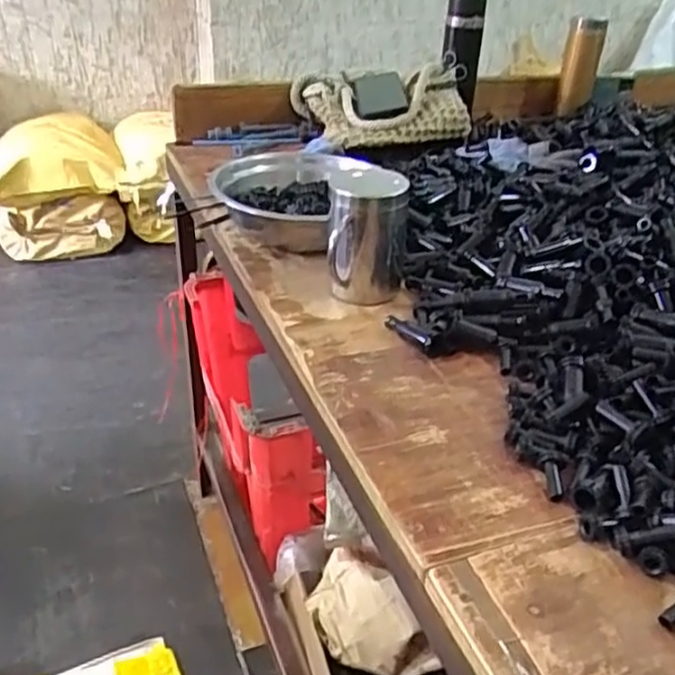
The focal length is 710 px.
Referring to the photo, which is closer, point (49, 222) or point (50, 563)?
point (50, 563)

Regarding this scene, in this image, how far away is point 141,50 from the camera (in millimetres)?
2663

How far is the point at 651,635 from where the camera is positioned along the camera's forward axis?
0.41 m

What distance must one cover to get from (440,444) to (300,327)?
20.1cm

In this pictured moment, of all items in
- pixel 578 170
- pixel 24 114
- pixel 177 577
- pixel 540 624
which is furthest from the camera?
pixel 24 114

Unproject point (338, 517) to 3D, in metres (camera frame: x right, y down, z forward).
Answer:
(0.002, 0.208, 0.817)

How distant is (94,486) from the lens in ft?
4.82

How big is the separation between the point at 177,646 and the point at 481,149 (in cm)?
94.7

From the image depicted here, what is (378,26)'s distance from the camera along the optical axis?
261.6 centimetres

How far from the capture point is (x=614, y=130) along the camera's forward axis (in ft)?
3.17

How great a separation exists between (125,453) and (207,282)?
0.58 metres

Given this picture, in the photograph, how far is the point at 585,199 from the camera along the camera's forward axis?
820 millimetres

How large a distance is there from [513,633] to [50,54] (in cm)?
265.9

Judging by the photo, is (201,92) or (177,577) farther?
(177,577)

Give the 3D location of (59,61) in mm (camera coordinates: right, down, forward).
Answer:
(-997, -987, 2531)

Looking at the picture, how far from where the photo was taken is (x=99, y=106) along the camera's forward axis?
8.760ft

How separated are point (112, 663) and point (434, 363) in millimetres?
837

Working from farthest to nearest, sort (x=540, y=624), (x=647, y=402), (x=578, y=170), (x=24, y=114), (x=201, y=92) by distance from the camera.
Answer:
(x=24, y=114)
(x=201, y=92)
(x=578, y=170)
(x=647, y=402)
(x=540, y=624)

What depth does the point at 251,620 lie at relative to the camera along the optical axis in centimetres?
120.7

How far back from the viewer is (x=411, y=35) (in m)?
2.72

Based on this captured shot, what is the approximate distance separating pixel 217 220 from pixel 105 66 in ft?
6.05

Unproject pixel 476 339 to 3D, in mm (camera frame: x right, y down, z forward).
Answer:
(128, 2, 647)

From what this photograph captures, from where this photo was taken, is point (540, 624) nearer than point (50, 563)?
Yes
